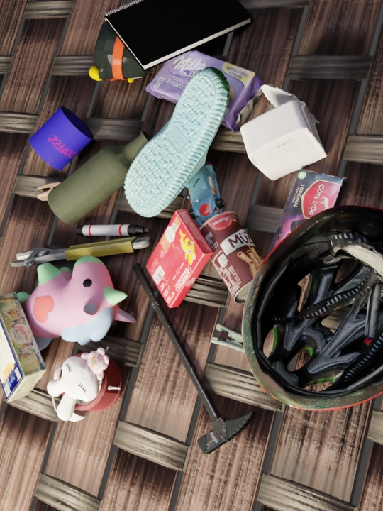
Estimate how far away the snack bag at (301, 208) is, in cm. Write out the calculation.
Edge pixels: (303, 169), (270, 254)
True size ≈ 13.3 cm
Size in pixels = sqrt((303 - 270)^2 + (254 - 169)^2) = 91 px
Focal length ≈ 650 px
Distance = focal length * true size / size in pixels = 650 * 13.3 / 91 = 95.0 cm
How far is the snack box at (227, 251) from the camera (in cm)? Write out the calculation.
Edge pixels: (205, 222), (246, 298)
True size ≈ 12.8 cm
Size in pixels = sqrt((246 - 205)^2 + (298 - 222)^2) = 86 px
Distance = focal length * true size / size in pixels = 650 * 12.8 / 86 = 96.7 cm
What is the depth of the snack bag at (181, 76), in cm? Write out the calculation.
Edge pixels: (162, 65), (248, 102)
True size ≈ 15.4 cm
Size in pixels = sqrt((248 - 162)^2 + (102 - 65)^2) = 94 px
Distance = focal length * true size / size in pixels = 650 * 15.4 / 94 = 106.5 cm
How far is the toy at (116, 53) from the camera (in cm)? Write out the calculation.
Edge pixels: (102, 23), (145, 75)
True size ≈ 11.8 cm
Size in pixels = sqrt((145 - 102)^2 + (75 - 23)^2) = 67 px
Distance = focal length * true size / size in pixels = 650 * 11.8 / 67 = 114.5 cm
